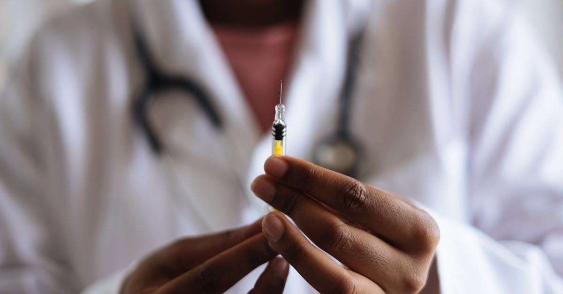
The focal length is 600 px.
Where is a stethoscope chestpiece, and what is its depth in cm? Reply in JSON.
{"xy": [338, 154], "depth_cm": 53.1}
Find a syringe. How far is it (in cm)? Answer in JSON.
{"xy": [279, 128], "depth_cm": 34.4}
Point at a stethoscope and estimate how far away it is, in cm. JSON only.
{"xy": [323, 150], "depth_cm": 53.7}
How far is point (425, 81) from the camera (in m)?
0.545
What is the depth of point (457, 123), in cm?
54.9
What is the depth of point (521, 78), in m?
0.538
